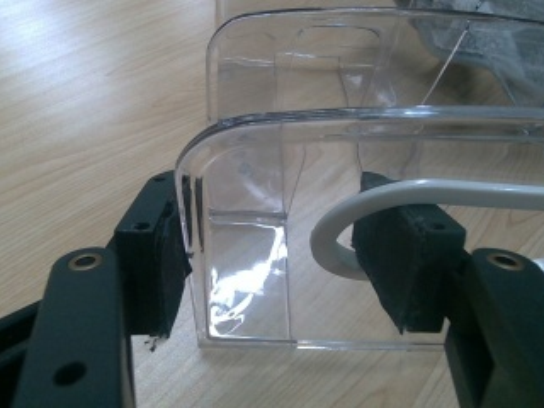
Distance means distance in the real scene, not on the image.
The spot at pixel (281, 339) to the spot at pixel (89, 260), how far?
around 131 millimetres

Distance between the spot at pixel (175, 128) and the spot at pixel (9, 126) please
around 116 millimetres

What's the straight distance from the spot at pixel (2, 158) over to the spot at pixel (97, 107)?
around 72 millimetres

Check: the spot at pixel (175, 128) nearer than 400 millimetres to camera? True or false?
true

